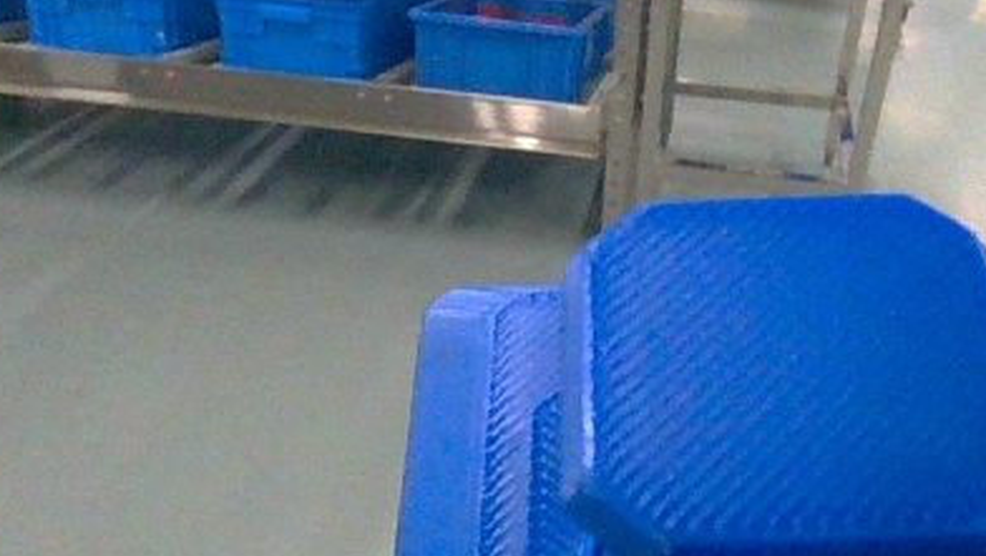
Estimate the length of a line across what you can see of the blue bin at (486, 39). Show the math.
Physical size ≈ 40.4 cm
Edges: (416, 32), (607, 51)
Size in the image = √((607 − 416)² + (51 − 32)²) = 192 px
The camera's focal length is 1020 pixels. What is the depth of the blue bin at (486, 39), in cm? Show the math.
Depth = focal length × physical size ÷ size in the image = 1020 × 40.4 ÷ 192 = 214.6 cm
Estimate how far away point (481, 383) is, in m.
0.071
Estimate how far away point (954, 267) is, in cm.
6.6
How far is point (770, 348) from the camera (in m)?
0.063
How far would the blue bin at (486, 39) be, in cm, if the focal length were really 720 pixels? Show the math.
Depth = focal length × physical size ÷ size in the image = 720 × 40.4 ÷ 192 = 151.5 cm
